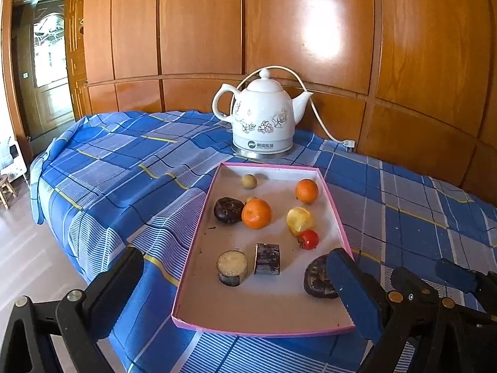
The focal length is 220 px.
### Moving the dark round fruit seen at (227, 208) toward the cherry tomato seen at (308, 238): is that a move to the left or to the right in this view?
right

### Hey, quick question: would the dark round fruit seen at (227, 208) be too wide for the gripper if the fingers open to 0.025 metres? True or false?
True

### Benchmarked against the dark round fruit seen at (227, 208), is the pink-rimmed tray seen at (267, 304) farther or closer from the viewer's standpoint?
closer

### To head to the yellow fruit seen at (298, 219), should the pink-rimmed tray seen at (267, 304) move down or up in the image?
up

